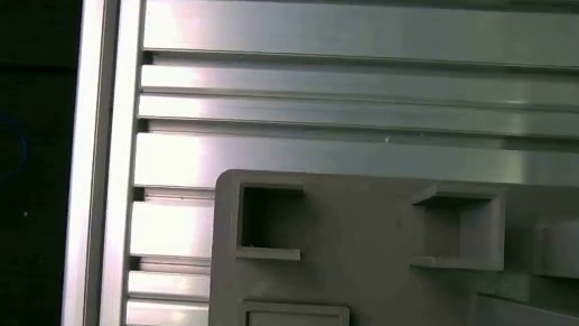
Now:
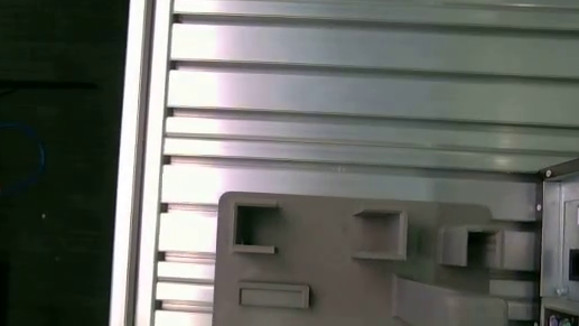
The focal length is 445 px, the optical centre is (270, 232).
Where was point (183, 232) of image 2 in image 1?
[165, 228]
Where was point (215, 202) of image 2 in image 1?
[212, 185]
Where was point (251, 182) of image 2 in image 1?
[266, 156]
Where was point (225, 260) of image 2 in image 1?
[225, 269]
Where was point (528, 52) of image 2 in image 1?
out of view
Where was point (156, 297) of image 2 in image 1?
[126, 322]
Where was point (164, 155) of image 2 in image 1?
[138, 118]
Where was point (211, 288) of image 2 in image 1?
[205, 310]
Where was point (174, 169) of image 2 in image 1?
[153, 139]
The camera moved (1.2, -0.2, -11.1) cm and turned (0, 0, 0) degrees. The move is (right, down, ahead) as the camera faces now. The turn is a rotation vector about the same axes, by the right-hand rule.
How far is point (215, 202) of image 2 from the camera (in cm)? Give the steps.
Match in image 1: (212, 185)
Lens distortion: small
With the camera's turn undone = (212, 185) rotated by (0, 0, 0) degrees = (212, 185)
Shift in y = 185 - 202 = -17 px
Pixels from centre = 185 - 232 = -47 px
Depth = (focal length · move down - pixels from centre · move ahead) / shift = (445 · (-0.2) - (-47) · (-11.1)) / (-17) = (-89 - 521.7) / (-17) = -610.7 / (-17) = 35.9 cm
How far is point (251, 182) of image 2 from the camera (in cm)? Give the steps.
Match in image 1: (266, 156)
Lens distortion: small
With the camera's turn undone = (266, 156) rotated by (0, 0, 0) degrees = (266, 156)
Shift in y = 156 - 182 = -26 px
Pixels from centre = 156 - 232 = -76 px
Depth = (focal length · move down - pixels from centre · move ahead) / shift = (445 · (-0.2) - (-76) · (-11.1)) / (-26) = (-89 - 843.6) / (-26) = -932.6 / (-26) = 35.9 cm
